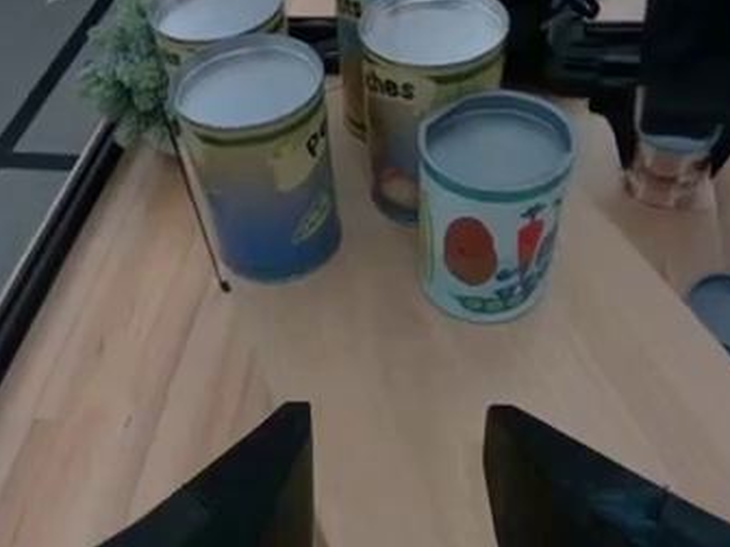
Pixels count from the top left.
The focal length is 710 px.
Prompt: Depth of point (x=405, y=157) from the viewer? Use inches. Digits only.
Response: 13.6

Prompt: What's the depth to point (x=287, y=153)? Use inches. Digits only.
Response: 11.9

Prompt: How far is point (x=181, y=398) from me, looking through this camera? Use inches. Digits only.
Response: 19.4

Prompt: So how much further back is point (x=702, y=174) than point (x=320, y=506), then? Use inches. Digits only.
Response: 11.2

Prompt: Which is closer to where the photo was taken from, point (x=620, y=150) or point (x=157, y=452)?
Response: point (x=157, y=452)

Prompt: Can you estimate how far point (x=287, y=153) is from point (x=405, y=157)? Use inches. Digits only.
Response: 2.7

